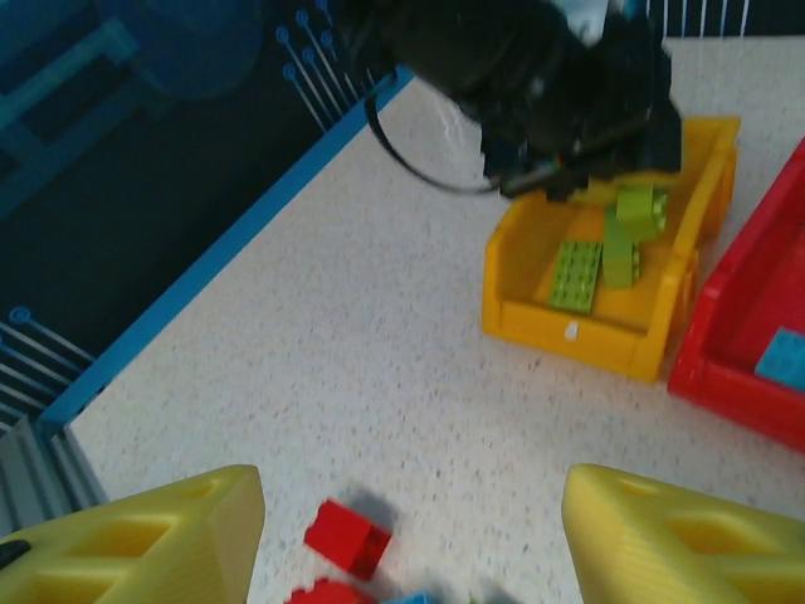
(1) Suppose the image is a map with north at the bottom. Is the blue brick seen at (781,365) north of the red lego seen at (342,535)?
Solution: no
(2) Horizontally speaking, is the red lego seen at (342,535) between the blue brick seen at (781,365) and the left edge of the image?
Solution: yes
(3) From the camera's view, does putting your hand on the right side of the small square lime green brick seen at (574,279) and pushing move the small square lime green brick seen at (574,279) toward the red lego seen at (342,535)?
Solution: yes
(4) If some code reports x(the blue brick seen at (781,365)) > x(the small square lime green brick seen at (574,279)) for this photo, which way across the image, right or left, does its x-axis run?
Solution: right
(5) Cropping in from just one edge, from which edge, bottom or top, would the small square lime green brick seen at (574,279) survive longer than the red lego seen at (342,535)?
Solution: bottom
